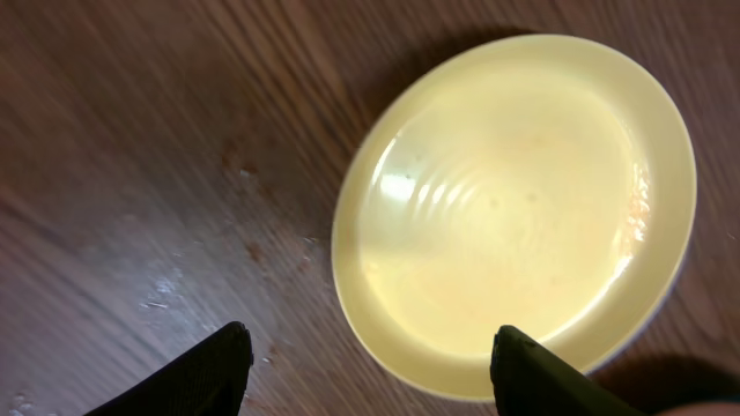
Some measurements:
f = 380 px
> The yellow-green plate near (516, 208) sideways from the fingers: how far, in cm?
About 7.8 cm right, I think.
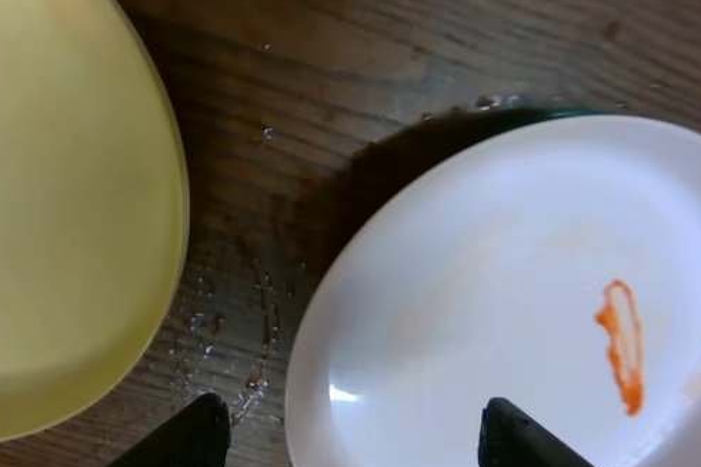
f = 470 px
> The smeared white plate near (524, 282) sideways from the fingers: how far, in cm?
About 6.3 cm right, I think.
